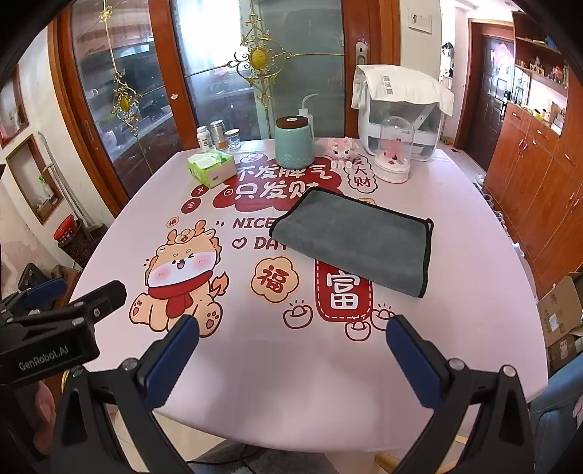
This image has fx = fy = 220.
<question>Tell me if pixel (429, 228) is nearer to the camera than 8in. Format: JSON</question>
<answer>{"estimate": false}</answer>
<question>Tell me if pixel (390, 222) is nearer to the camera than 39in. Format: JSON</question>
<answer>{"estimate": true}</answer>
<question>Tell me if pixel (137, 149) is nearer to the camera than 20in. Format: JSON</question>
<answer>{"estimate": false}</answer>
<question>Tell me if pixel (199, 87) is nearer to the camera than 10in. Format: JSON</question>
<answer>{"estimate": false}</answer>
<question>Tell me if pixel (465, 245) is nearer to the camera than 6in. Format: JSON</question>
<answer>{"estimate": false}</answer>
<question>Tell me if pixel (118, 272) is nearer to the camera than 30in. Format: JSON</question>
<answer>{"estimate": true}</answer>
